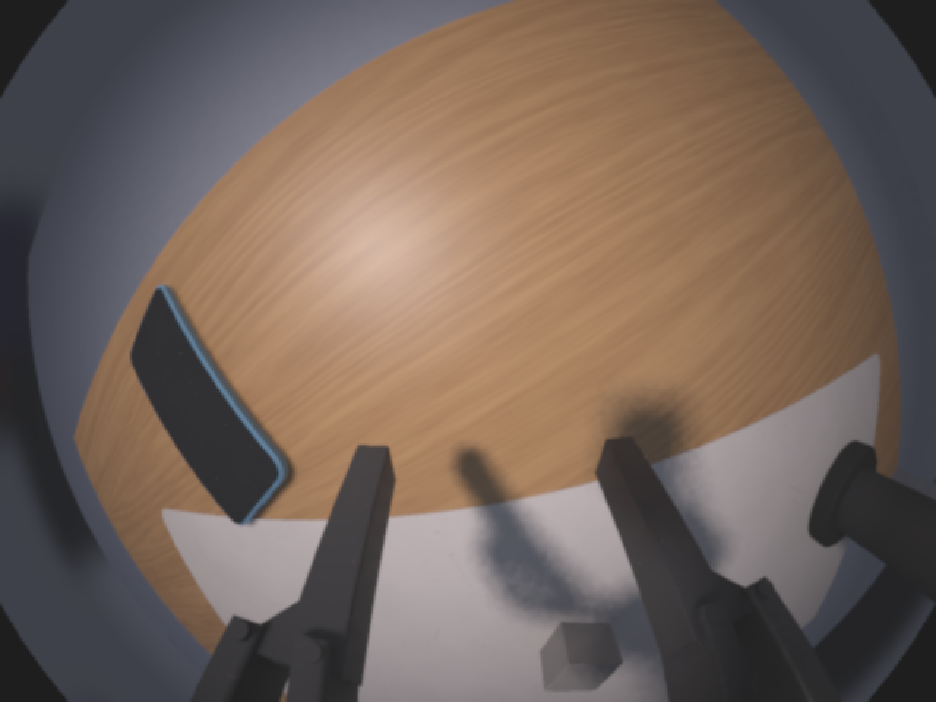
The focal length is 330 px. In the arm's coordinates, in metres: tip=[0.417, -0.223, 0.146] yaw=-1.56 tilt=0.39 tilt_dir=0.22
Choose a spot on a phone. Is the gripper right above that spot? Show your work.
Phone: pixel (204, 411)
Where the gripper would land: (497, 417)
Gap right in the image ≈ -0.167 m
Gap up in the image ≈ -0.004 m
Image right, in the arm's axes = (cos(yaw), sin(yaw)) = (cos(-1.56), sin(-1.56)) = (0.011, -1.000)
Image up, in the arm's axes = (-sin(yaw), cos(yaw)) = (1.000, 0.011)
Move = gap right · image right + gap up · image up = -0.167 · (0.011, -1.000) + (-0.004) · (1.000, 0.011) = (-0.006, 0.167) m
Goal = tip + move = (0.417, -0.223) + (-0.006, 0.167) = (0.411, -0.056) m
Length of the move = √((-0.006)² + 0.167²) = 0.167 m
Lined up (within 0.02 m)? 0.167 ≥ 0.02, so no
